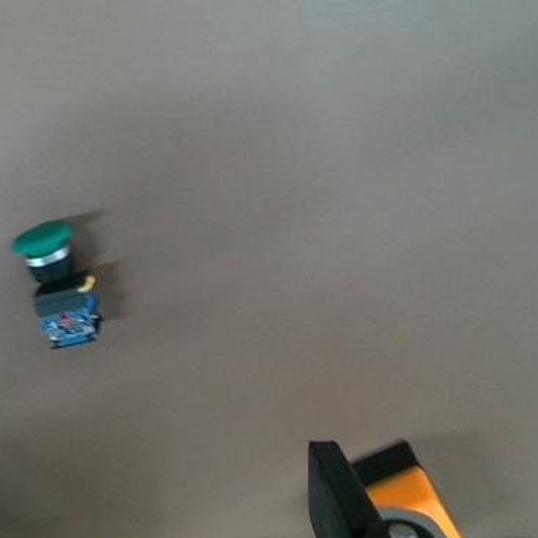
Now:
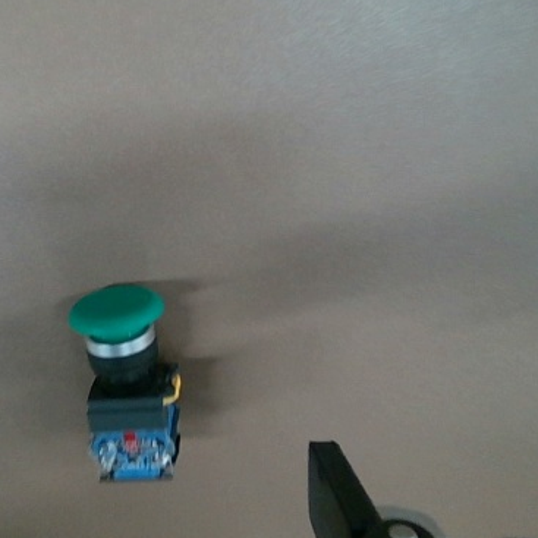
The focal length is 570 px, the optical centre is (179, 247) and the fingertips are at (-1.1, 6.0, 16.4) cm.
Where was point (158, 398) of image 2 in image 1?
[75, 288]
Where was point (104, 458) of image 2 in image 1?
[50, 333]
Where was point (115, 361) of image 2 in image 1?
[45, 267]
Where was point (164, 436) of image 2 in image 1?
[85, 313]
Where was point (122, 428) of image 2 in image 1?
[58, 312]
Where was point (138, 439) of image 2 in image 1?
[69, 317]
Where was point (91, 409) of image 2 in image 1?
[36, 303]
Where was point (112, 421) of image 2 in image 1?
[50, 307]
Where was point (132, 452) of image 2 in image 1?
[67, 326]
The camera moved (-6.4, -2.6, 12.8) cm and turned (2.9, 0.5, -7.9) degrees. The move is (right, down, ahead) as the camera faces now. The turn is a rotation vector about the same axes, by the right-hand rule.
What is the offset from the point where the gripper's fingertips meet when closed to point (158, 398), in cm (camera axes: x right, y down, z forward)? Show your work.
In image 1: (75, 288)
Lens distortion: small
Corrected for the turn = (75, 288) rotated by (-2.9, -0.5, 7.9) degrees = (63, 302)
Disparity in y = 302 − 398 = -96 px
Pixels from centre = 302 − 247 = 55 px
Depth = (focal length × move down − pixels from centre × move ahead) ÷ disparity = (570 × (-2.6) − 55 × 12.8) ÷ (-96) = (-1482 − 704) ÷ (-96) = -2186 ÷ (-96) = 22.8 cm
Right of the camera = (x − centre x) × depth ÷ focal length = (158 − 179) × 22.8 ÷ 570 = -0.8 cm
Down from the camera = (y − centre y) × depth ÷ focal length = (398 − 247) × 22.8 ÷ 570 = 6.0 cm
From the fingertips = (right, down, depth) − fingertips = (-0.8, 6.0, 22.8) − (-1.1, 6.0, 16.4) = (0.3, 0.0, 6.4) cm
Between the fingers? no
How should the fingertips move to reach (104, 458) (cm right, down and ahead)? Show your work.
In image 1: (50, 333)
Lens distortion: small
Corrected for the turn = (50, 333) rotated by (-2.9, -0.5, 7.9) degrees = (31, 344)
Disparity in y = 344 − 458 = -114 px
Pixels from centre = 344 − 247 = 97 px
Depth = (focal length × move down − pixels from centre × move ahead) ÷ disparity = (570 × (-2.6) − 97 × 12.8) ÷ (-114) = (-1482 − 1241.6) ÷ (-114) = -2723.6 ÷ (-114) = 23.9 cm
Right of the camera = (x − centre x) × depth ÷ focal length = (104 − 179) × 23.9 ÷ 570 = -3.1 cm
Down from the camera = (y − centre y) × depth ÷ focal length = (458 − 247) × 23.9 ÷ 570 = 8.8 cm
From the fingertips = (right, down, depth) − fingertips = (-3.1, 8.8, 23.9) − (-1.1, 6.0, 16.4) = (-2.0, 2.8, 7.5) cm
Between the fingers? no
